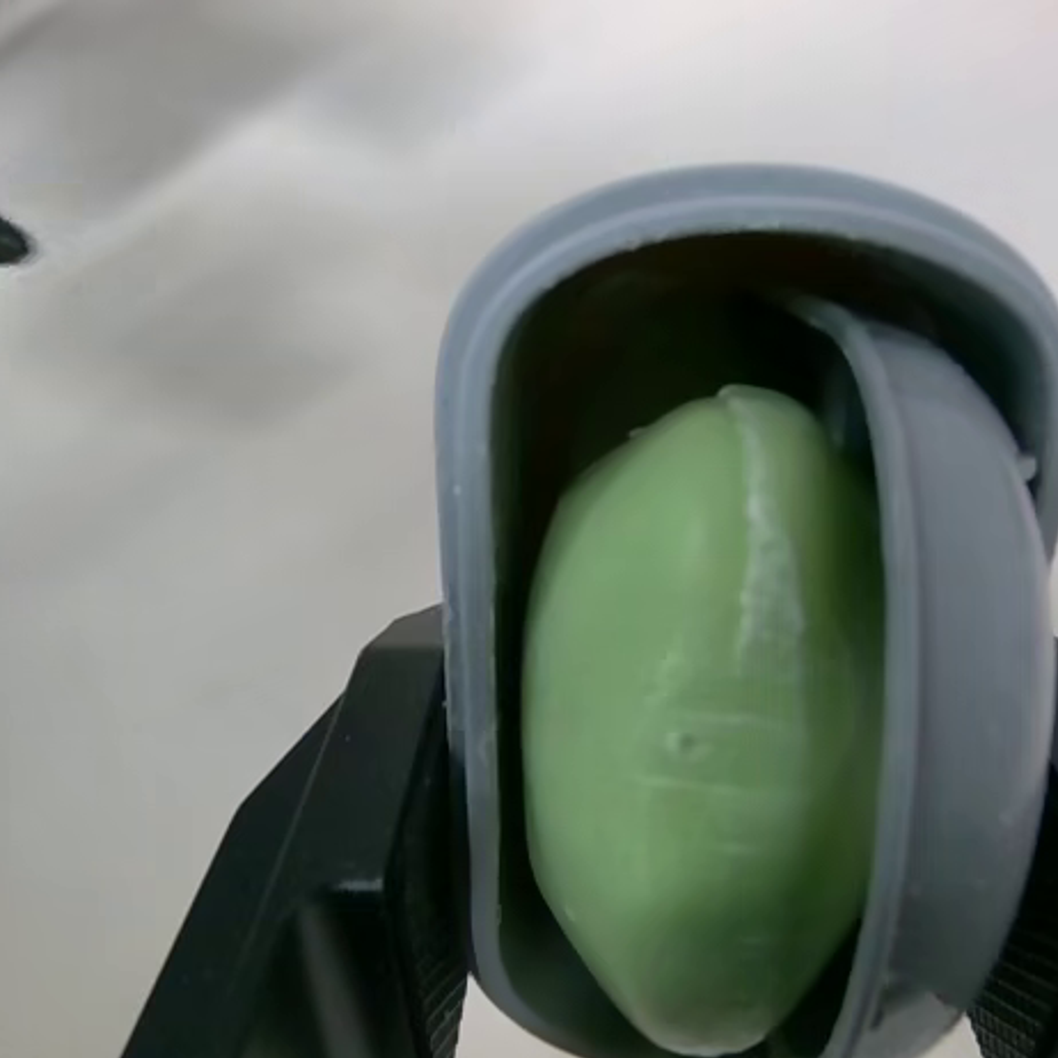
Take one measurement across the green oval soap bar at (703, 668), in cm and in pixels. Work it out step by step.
True span ≈ 4.6 cm
Endpoints: (703, 399), (703, 1056)
Apparent span = 1056 − 399 = 657 px
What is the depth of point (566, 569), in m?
0.06
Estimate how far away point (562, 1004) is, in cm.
7.0
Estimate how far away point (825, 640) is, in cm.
5.5
